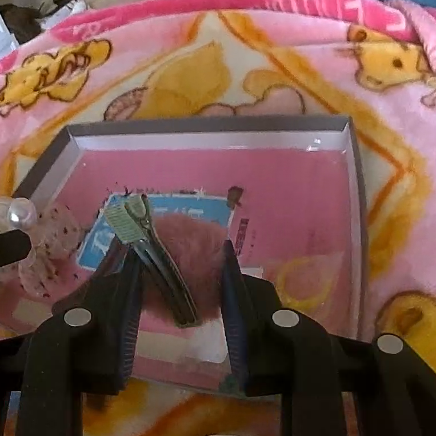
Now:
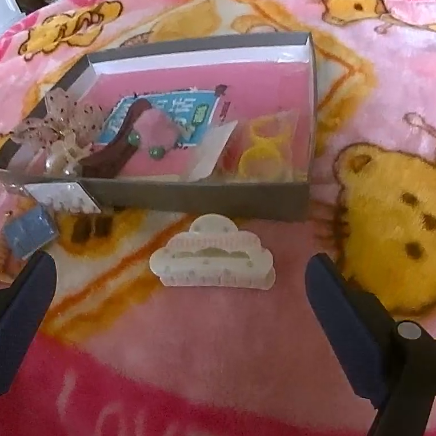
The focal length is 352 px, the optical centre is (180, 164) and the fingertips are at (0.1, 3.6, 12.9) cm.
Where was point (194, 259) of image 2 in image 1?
out of view
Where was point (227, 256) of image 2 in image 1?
out of view
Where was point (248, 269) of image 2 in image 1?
out of view
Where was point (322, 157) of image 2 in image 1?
[365, 312]
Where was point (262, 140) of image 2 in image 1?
[293, 303]
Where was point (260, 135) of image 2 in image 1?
[290, 293]
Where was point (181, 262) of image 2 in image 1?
out of view
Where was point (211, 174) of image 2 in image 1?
[227, 357]
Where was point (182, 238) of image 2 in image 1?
out of view
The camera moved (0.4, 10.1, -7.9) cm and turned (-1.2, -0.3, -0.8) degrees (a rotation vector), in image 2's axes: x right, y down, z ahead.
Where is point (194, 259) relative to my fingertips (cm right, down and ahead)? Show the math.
Match in image 1: out of view, so can't triangulate
Estimated depth ≈ 20.8 cm
Right of the camera ≈ 0.8 cm
Down from the camera ≈ 5.8 cm
Offset = (right, down, depth) - fingertips = (0.8, 5.8, 20.8) - (0.1, 3.6, 12.9) = (0.7, 2.2, 7.9) cm
Would closing now pinch that exact spot? no
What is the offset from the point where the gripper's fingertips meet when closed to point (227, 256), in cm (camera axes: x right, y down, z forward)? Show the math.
Match in image 1: out of view, so can't triangulate
Estimated depth ≈ 20.4 cm
Right of the camera ≈ 2.8 cm
Down from the camera ≈ 5.5 cm
Offset = (right, down, depth) - fingertips = (2.8, 5.5, 20.4) - (0.1, 3.6, 12.9) = (2.7, 1.9, 7.5) cm
Would closing now pinch that exact spot? no
